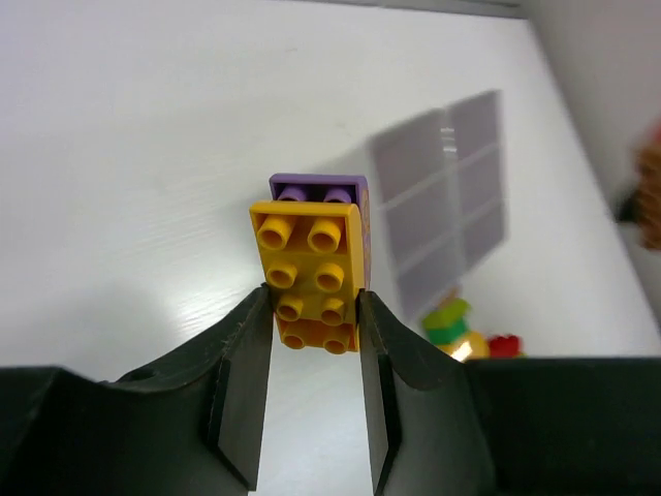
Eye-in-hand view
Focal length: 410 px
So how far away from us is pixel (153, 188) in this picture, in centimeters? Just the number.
31.7
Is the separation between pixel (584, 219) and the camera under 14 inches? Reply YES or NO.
NO
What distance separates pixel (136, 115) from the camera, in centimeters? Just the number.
32.3
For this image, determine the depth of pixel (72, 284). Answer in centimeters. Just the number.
27.2
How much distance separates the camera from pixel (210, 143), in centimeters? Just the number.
35.2
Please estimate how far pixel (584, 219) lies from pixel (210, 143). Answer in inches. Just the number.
25.3
